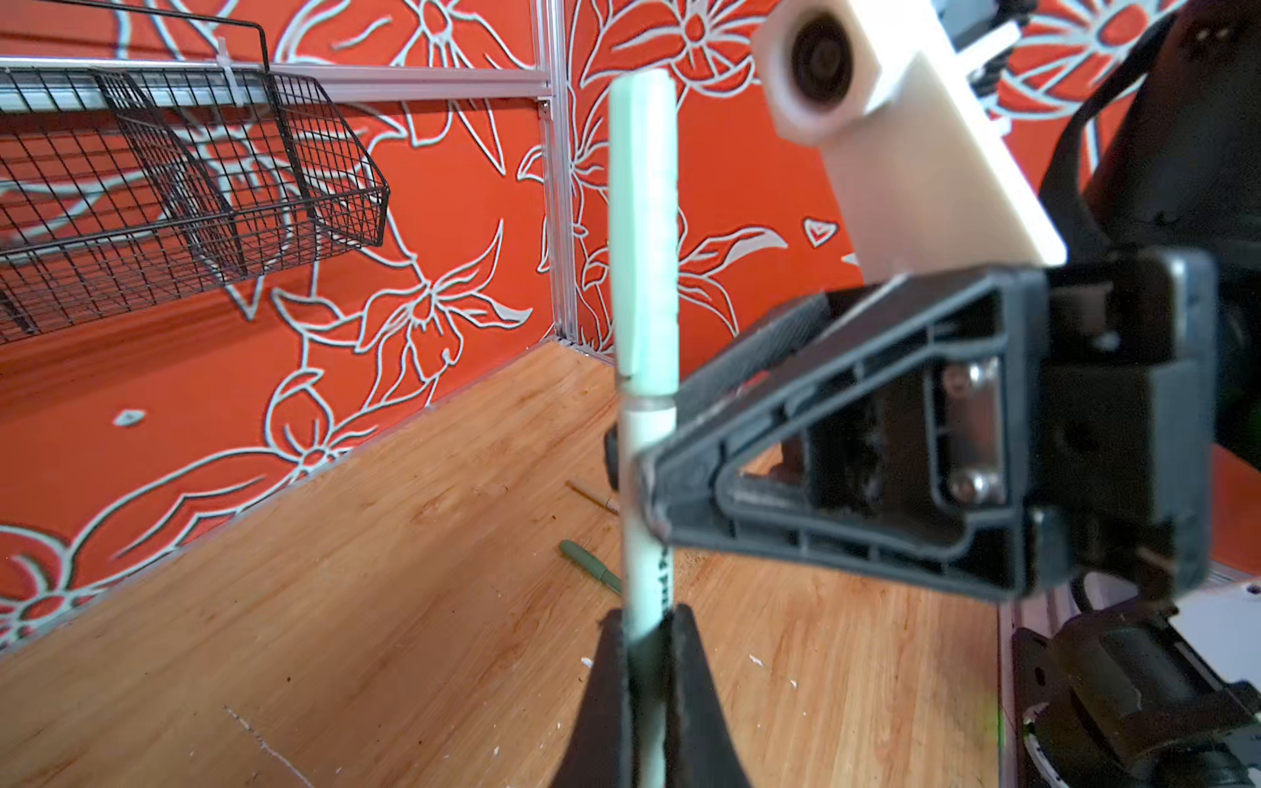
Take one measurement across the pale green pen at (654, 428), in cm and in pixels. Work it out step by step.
Real span ~ 1.1 cm
Edges: (619, 429), (674, 428)
Span in pixels = sqrt((674 - 619)**2 + (429 - 428)**2) = 55 px
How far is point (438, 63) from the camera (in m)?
0.546
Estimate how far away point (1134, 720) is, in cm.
25.5
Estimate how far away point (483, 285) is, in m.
0.713
